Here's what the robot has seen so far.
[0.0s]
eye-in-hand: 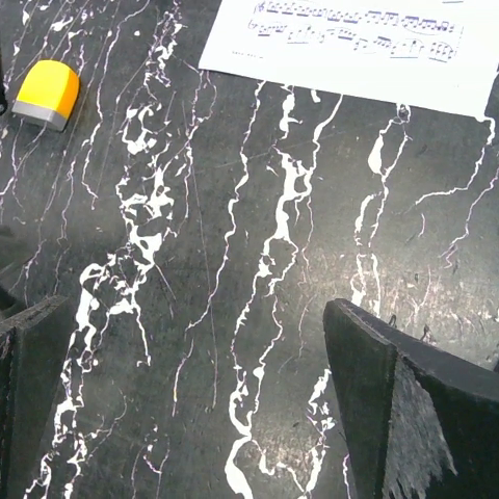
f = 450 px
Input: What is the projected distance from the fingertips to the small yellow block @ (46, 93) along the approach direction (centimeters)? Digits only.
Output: 25.6
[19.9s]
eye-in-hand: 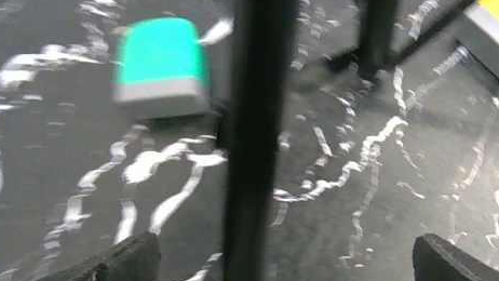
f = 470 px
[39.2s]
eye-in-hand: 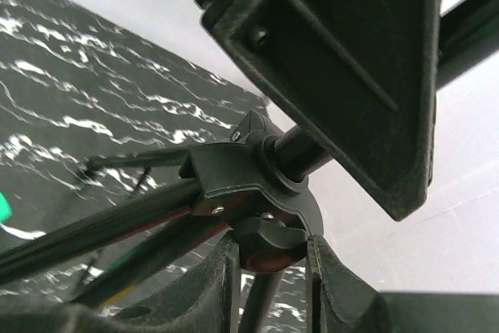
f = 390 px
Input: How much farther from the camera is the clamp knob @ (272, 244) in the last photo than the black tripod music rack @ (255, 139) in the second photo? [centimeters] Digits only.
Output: 3.3
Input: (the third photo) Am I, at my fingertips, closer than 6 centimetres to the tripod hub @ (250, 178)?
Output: yes
